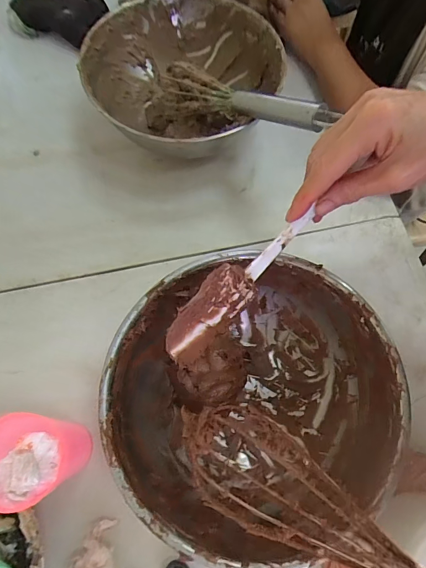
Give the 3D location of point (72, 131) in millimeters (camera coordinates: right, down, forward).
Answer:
(-206, -224, 536)

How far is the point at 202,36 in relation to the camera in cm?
52.7

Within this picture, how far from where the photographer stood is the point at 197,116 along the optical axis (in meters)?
0.470

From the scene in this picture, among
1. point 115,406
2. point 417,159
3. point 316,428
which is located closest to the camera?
point 417,159

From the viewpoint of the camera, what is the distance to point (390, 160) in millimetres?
219

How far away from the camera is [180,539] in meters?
0.256

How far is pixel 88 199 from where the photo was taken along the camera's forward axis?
478 mm

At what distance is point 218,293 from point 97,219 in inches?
10.76

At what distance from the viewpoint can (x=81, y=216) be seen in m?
0.465

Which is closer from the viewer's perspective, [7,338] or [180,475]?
[180,475]

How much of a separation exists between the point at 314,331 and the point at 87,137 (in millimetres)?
422

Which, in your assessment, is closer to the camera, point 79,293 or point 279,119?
point 279,119

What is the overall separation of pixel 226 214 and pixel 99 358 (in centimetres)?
24.0

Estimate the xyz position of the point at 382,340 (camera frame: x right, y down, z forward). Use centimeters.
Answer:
(15.0, 5.0, 30.9)

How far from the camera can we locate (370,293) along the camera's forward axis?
42.7 centimetres

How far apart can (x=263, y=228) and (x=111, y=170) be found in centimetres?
22.6

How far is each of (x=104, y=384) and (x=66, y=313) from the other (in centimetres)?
14.8

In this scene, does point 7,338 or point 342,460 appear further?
point 7,338

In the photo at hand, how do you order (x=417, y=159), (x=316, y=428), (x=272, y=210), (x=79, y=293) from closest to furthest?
(x=417, y=159) → (x=316, y=428) → (x=79, y=293) → (x=272, y=210)

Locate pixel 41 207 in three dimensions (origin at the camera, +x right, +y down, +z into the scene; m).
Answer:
(-0.221, -0.098, 0.466)

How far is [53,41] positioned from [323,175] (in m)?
0.630

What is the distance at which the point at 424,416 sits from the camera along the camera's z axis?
0.375 metres

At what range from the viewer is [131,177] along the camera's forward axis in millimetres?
499
